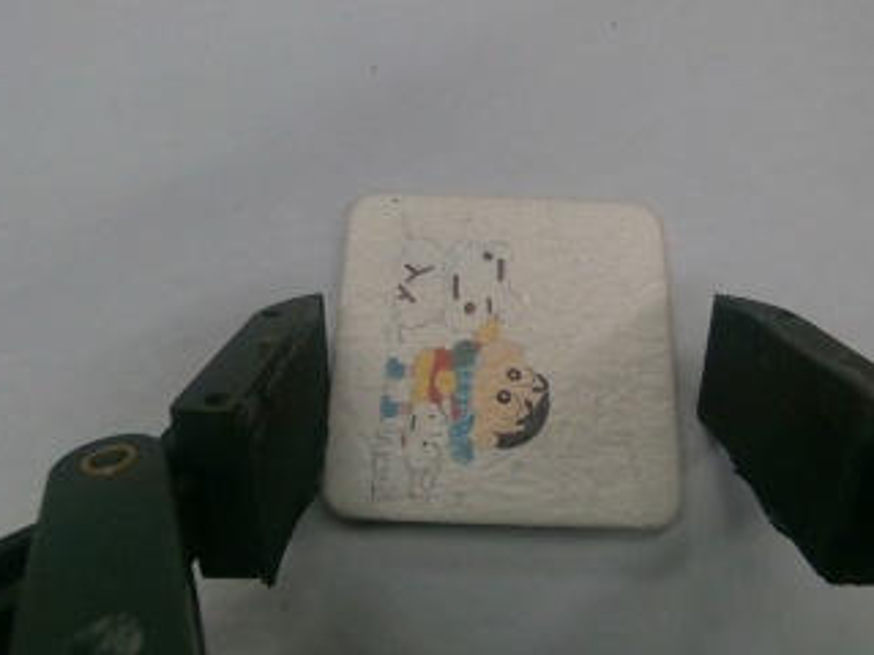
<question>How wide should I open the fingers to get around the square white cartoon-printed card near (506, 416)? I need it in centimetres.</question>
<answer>approximately 5.1 centimeters</answer>
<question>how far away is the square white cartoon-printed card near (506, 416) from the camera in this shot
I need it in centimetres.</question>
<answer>approximately 8.7 centimeters</answer>
